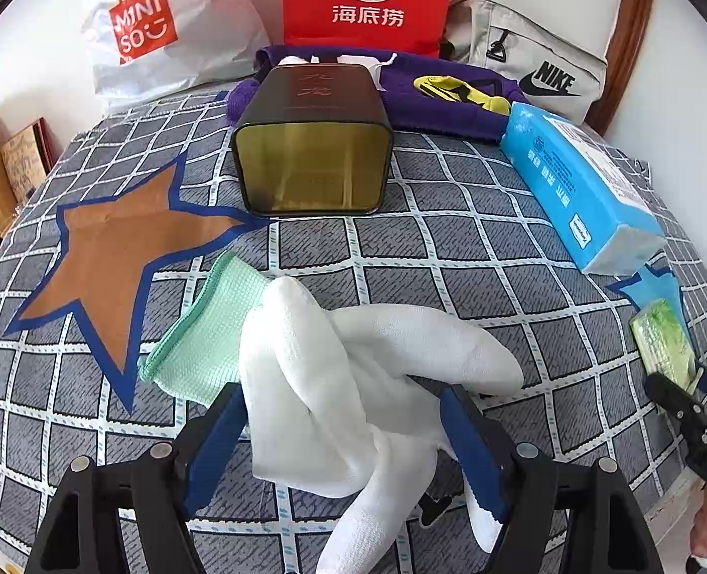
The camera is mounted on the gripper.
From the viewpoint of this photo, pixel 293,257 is 159 mm away.
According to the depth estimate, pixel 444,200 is 198 mm from the camera.
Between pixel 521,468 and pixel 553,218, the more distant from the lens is pixel 553,218.
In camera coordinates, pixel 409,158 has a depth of 226 mm.
